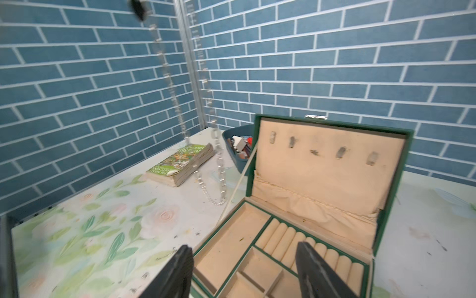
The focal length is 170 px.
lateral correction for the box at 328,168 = Right
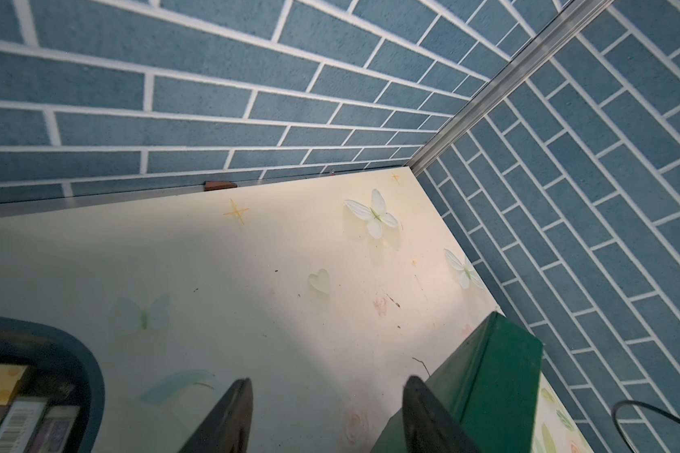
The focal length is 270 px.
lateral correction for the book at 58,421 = Left
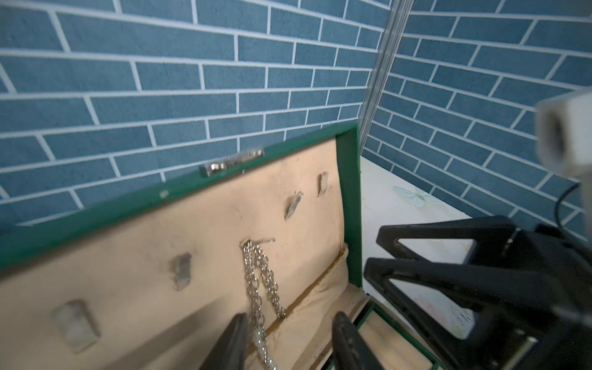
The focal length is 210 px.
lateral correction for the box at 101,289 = Left
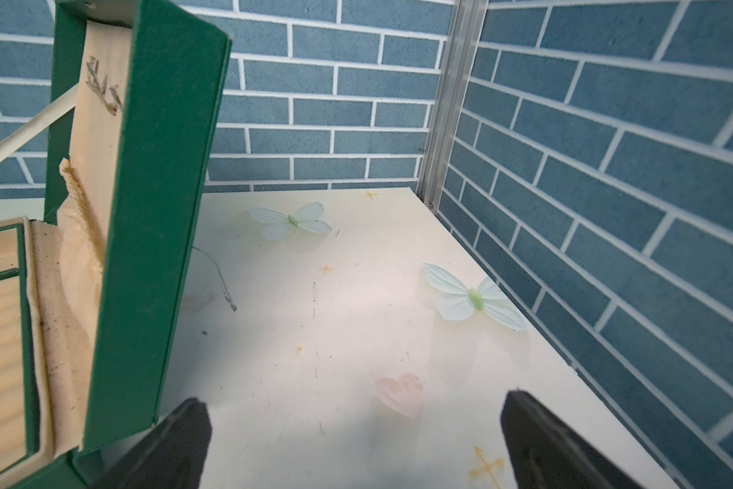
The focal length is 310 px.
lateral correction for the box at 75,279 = Left
